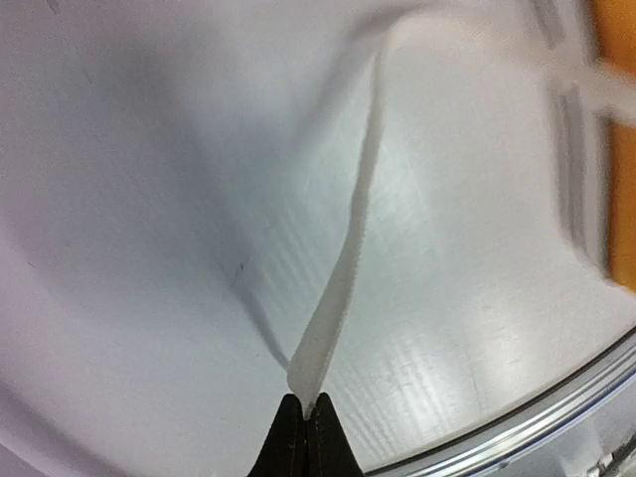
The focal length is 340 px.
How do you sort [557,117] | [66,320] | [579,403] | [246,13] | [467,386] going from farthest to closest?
[579,403], [467,386], [66,320], [557,117], [246,13]

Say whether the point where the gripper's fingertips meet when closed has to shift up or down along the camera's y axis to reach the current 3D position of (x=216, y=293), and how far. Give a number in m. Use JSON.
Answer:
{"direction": "up", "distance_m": 0.028}

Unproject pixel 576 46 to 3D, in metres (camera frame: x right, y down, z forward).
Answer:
(0.106, -0.074, 0.091)

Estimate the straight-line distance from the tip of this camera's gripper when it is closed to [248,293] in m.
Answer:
0.050

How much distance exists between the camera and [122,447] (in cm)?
18.3

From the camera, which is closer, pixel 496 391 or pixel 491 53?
pixel 491 53

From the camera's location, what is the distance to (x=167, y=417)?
16.5 cm

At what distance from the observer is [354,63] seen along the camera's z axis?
93 millimetres

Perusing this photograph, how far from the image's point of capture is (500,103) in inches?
3.99

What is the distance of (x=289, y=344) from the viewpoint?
0.466 ft

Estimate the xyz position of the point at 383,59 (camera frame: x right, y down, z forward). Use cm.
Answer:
(2.2, -5.3, 9.2)

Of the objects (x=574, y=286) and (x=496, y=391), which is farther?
(x=496, y=391)

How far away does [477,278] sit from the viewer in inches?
5.37

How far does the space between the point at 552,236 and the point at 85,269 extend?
0.672 feet

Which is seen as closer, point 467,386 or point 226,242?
point 226,242

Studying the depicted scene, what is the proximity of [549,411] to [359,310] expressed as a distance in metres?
0.222

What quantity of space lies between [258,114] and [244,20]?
0.029 meters

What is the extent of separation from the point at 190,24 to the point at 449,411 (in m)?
0.246

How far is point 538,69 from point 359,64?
0.070m

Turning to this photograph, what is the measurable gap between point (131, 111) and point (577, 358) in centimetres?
31.0

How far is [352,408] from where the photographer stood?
17.2cm

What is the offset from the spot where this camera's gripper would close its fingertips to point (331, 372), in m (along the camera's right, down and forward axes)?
(0.010, 0.016, 0.060)

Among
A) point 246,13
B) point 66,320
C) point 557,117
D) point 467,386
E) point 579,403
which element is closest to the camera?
point 246,13

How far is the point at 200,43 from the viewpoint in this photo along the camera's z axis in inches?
3.36

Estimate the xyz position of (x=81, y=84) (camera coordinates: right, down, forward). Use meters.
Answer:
(-0.073, -0.047, 0.085)

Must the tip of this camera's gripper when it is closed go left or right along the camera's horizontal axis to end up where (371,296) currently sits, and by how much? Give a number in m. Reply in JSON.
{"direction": "right", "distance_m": 0.025}

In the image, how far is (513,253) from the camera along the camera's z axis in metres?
0.133
